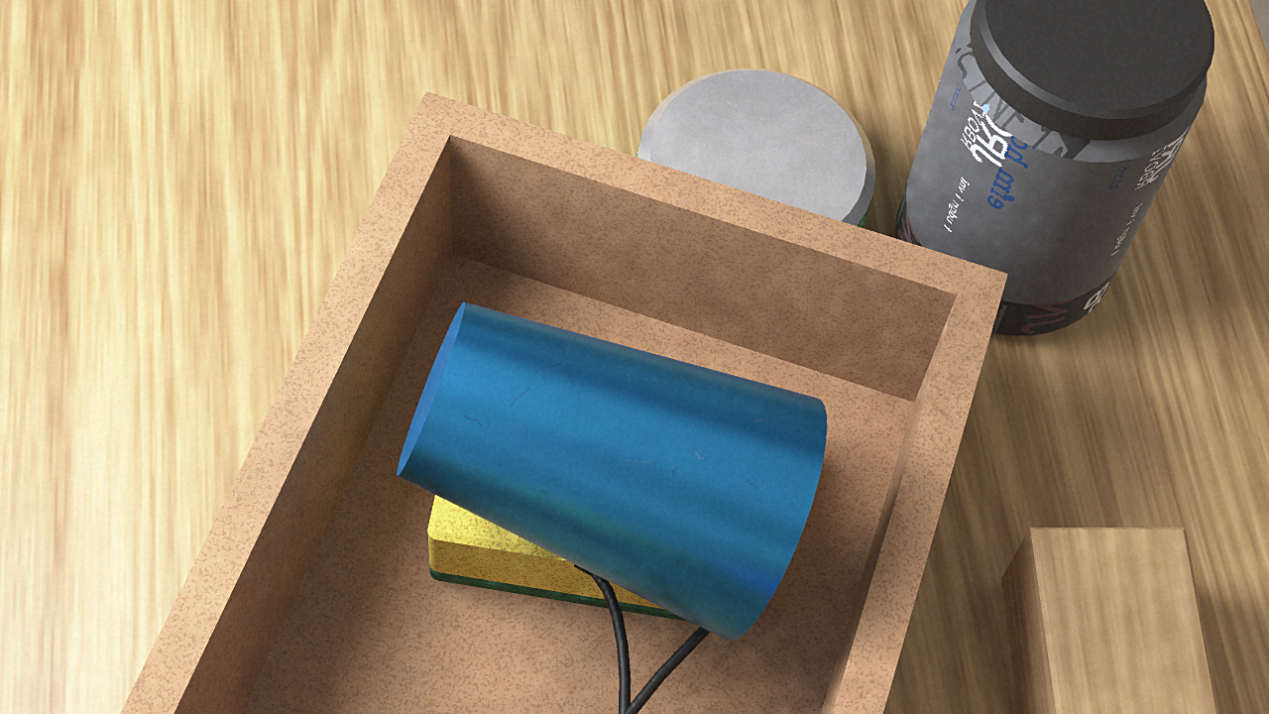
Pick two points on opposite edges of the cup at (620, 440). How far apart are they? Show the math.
Real size ≈ 6.4 cm
Opposite edges: (572, 562), (655, 354)
Size in the image = √((655 - 572)² + (562 - 354)²) = 224 px
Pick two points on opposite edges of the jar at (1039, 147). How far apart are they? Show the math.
Real size ≈ 7.8 cm
Opposite edges: (929, 112), (1159, 186)
Size in the image = √((1159 - 929)² + (186 - 112)²) = 242 px
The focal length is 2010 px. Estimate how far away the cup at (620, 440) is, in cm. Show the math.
Depth = focal length × real size / size in the image = 2010 × 6.4 / 224 = 57.4 cm
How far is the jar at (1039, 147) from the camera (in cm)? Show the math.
Depth = focal length × real size / size in the image = 2010 × 7.8 / 242 = 64.8 cm
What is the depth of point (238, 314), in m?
0.706
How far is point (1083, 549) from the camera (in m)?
0.635
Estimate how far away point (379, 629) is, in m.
0.649
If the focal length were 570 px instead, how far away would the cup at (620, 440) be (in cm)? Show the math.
Depth = focal length × real size / size in the image = 570 × 6.4 / 224 = 16.3 cm
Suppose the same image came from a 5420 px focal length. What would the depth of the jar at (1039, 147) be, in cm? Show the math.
Depth = focal length × real size / size in the image = 5420 × 7.8 / 242 = 174.7 cm
